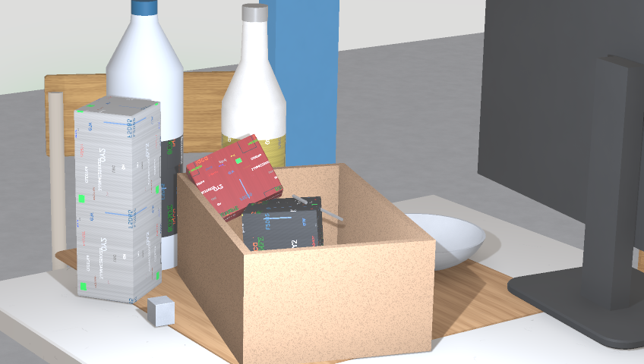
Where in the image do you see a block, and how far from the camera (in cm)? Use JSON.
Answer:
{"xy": [160, 311], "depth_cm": 177.6}

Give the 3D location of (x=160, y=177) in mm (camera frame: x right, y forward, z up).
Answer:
(-180, 1875, 6)

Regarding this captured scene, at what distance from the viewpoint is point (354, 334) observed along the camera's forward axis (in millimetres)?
1698

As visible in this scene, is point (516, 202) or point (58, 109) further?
point (516, 202)

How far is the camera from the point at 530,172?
1984 mm

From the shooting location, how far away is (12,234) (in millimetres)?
4989

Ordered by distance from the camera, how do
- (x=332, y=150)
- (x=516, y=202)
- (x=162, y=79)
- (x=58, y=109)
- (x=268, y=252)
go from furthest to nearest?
1. (x=516, y=202)
2. (x=332, y=150)
3. (x=58, y=109)
4. (x=162, y=79)
5. (x=268, y=252)

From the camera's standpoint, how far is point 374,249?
1.679 meters

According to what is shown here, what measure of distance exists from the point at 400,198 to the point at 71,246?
1134 millimetres

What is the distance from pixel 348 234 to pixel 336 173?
0.248 ft

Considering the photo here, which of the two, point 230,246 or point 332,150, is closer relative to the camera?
point 230,246

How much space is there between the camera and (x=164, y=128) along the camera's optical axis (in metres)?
1.909

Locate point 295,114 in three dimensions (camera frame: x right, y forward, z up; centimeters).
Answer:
(-7.0, 449.9, 18.2)

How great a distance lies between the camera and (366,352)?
1708 mm

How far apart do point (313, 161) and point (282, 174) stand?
2632 mm

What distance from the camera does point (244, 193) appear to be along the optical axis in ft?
6.113

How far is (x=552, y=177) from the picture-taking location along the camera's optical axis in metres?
1.944

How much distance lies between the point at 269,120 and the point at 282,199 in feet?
0.378
